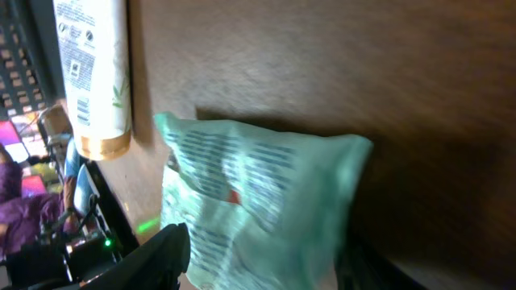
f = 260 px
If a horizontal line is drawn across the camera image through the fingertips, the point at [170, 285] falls below it.
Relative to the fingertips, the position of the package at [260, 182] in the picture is higher.
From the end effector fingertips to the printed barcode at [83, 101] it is 19.5 centimeters.
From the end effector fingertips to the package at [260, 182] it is 2.6 centimeters.
